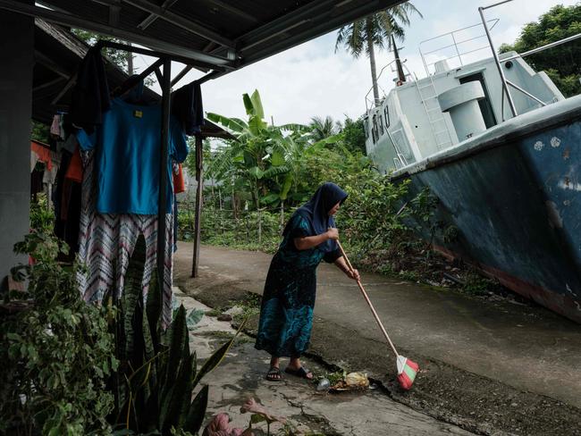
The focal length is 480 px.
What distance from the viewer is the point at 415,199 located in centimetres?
717

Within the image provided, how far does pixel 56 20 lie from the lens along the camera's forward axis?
258 cm

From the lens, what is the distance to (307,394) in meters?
3.36

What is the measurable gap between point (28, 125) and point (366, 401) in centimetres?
274

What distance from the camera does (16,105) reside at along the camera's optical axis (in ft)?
8.93

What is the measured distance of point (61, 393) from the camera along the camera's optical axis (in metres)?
1.62

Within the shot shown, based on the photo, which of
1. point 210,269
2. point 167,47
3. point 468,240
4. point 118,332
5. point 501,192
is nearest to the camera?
point 118,332

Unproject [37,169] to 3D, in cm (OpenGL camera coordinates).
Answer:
(-484, 93, -923)

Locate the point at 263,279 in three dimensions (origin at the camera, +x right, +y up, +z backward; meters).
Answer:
(-0.43, -0.96, -7.53)

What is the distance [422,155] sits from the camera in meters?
8.36

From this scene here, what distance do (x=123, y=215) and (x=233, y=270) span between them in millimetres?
5040

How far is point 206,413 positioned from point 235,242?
11.5 meters

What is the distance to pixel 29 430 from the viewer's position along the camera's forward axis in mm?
1658

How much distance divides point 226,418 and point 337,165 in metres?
13.2

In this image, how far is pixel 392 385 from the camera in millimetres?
3480

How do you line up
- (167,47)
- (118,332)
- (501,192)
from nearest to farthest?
(118,332), (167,47), (501,192)

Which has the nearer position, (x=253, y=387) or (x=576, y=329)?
(x=253, y=387)

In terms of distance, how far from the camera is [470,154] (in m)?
4.98

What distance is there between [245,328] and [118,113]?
257 cm

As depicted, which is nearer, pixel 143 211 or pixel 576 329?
pixel 143 211

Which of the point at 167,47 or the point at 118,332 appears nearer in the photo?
the point at 118,332

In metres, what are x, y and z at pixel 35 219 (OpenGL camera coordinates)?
(-3.48, -0.02, -6.57)

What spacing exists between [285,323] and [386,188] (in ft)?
16.6
